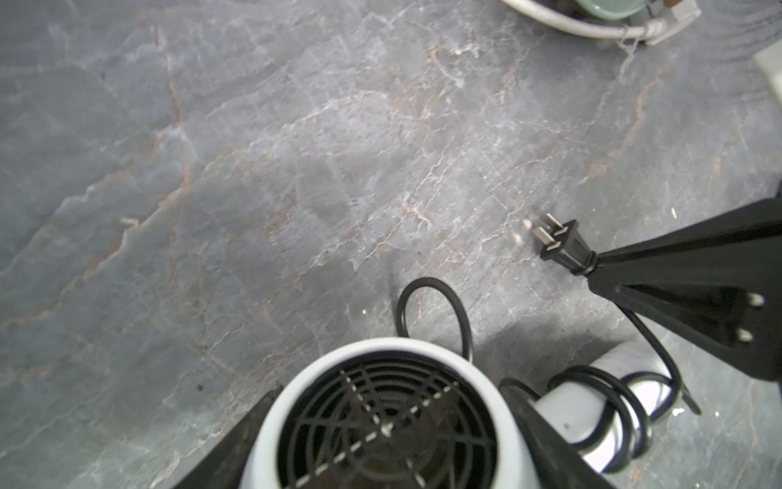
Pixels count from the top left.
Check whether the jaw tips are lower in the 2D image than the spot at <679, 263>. yes
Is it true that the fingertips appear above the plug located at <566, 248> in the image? no
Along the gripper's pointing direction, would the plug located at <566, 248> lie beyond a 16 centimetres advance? no
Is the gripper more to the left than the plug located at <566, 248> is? yes
